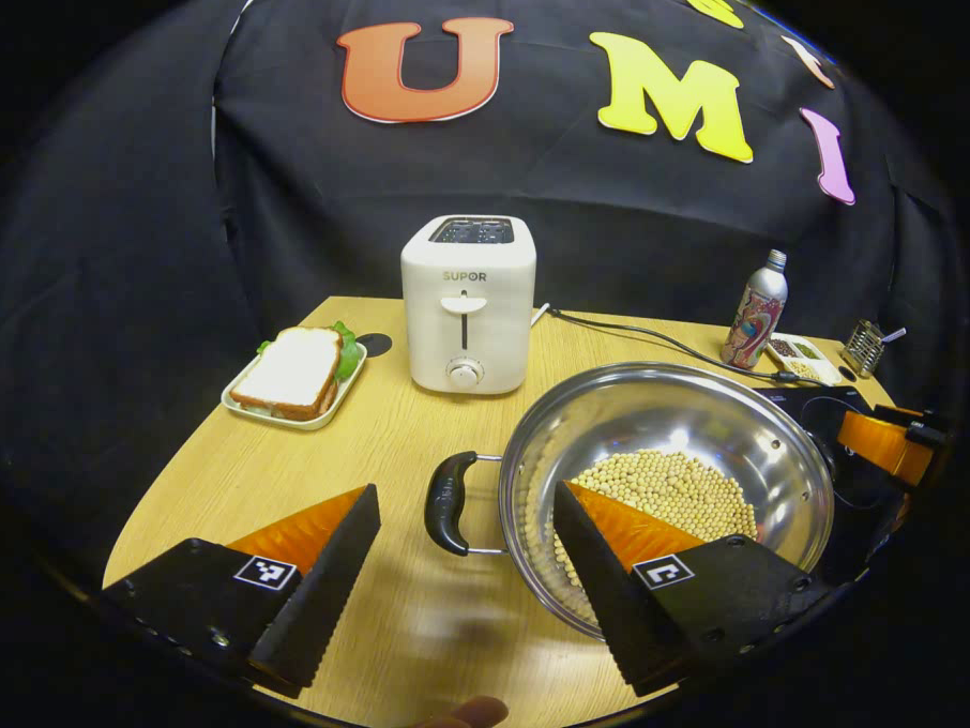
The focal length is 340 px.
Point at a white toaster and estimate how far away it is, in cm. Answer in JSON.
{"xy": [469, 258], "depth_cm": 26.3}
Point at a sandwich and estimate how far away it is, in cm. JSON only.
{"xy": [307, 360], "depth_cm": 31.8}
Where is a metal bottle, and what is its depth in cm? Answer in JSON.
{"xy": [763, 292], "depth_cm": 30.3}
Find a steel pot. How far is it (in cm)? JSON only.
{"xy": [640, 405], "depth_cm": 27.0}
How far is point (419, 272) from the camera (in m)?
0.265
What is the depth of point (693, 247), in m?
0.520
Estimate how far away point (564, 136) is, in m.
0.439
